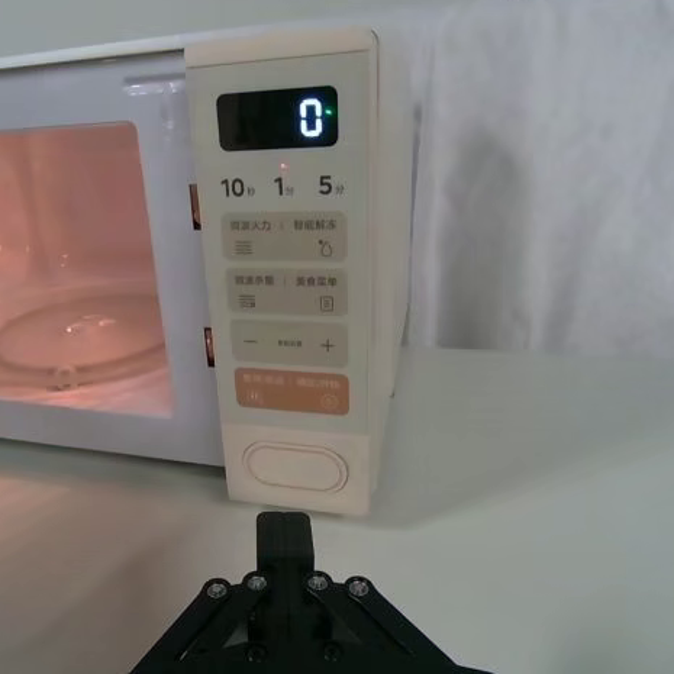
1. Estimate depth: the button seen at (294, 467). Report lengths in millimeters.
308 mm, roughly.
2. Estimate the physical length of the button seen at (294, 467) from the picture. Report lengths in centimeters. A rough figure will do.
Roughly 6 cm at its longest.
